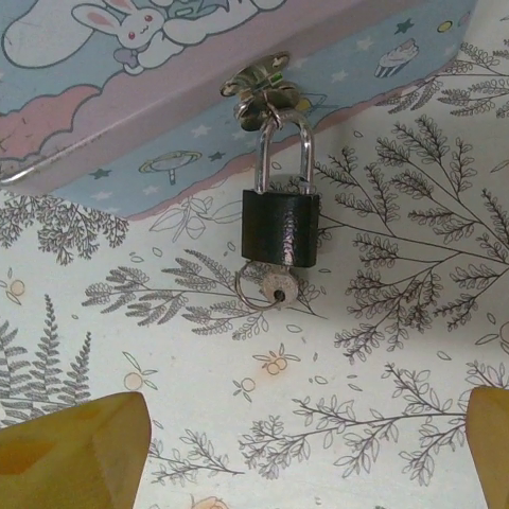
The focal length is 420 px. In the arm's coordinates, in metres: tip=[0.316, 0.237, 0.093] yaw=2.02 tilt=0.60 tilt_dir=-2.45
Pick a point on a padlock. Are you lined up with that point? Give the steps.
Padlock: at (279, 228)
Where the gripper would land if lowered straight down: (337, 368)
Offset right in the image ≈ -0.018 m
Offset up in the image ≈ 0.054 m
Image right, in the arm's axes = (cos(yaw), sin(yaw)) = (cos(2.02), sin(2.02)) = (-0.434, 0.901)
Image up, in the arm's axes = (-sin(yaw), cos(yaw)) = (-0.901, -0.434)
Move = offset right · image right + offset up · image up = -0.018 · (-0.434, 0.901) + 0.054 · (-0.901, -0.434) = (-0.041, -0.040) m
Goal = tip + move = (0.316, 0.237) + (-0.041, -0.040) = (0.275, 0.197) m
Distance to move = √((-0.041)² + (-0.040)²) = 0.057 m
Lined up (within 0.02 m)? 0.057 ≥ 0.02, so no
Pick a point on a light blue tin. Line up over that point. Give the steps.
Light blue tin: at (120, 95)
Where the gripper would land if lowered straight down: (337, 368)
Offset right in the image ≈ -0.051 m
Offset up in the image ≈ 0.081 m
Image right, in the arm's axes = (cos(yaw), sin(yaw)) = (cos(2.02), sin(2.02)) = (-0.434, 0.901)
Image up, in the arm's axes = (-sin(yaw), cos(yaw)) = (-0.901, -0.434)
Move = offset right · image right + offset up · image up = -0.051 · (-0.434, 0.901) + 0.081 · (-0.901, -0.434) = (-0.051, -0.081) m
Goal = tip + move = (0.316, 0.237) + (-0.051, -0.081) = (0.265, 0.156) m
Distance to move = √((-0.051)² + (-0.081)²) = 0.096 m
Lined up to begin with (within 0.02 m)? 0.096 ≥ 0.02, so no
